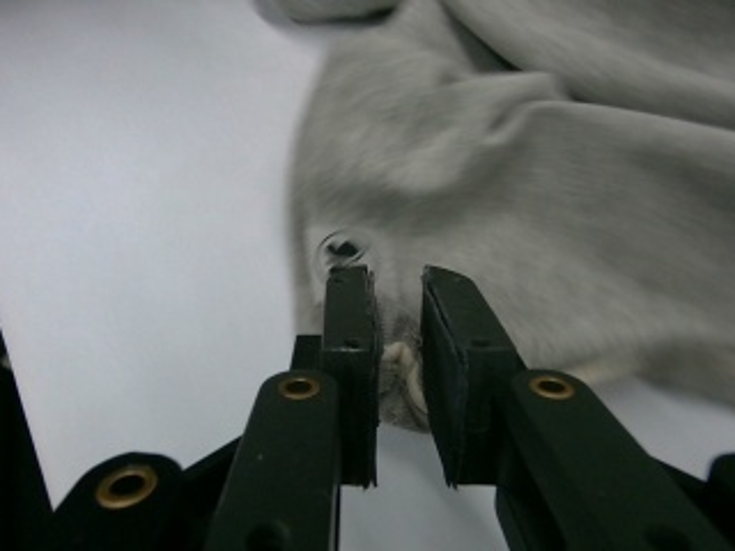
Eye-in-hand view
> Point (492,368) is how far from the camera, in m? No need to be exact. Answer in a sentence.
Point (492,368) sits about 0.07 m away.
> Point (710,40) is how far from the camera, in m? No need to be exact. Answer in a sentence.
Point (710,40) sits about 0.16 m away.
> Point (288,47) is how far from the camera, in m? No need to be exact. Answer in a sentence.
Point (288,47) sits about 0.19 m away.
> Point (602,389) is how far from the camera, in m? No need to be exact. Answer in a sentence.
Point (602,389) sits about 0.10 m away.
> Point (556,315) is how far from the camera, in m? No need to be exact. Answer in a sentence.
Point (556,315) sits about 0.10 m away.
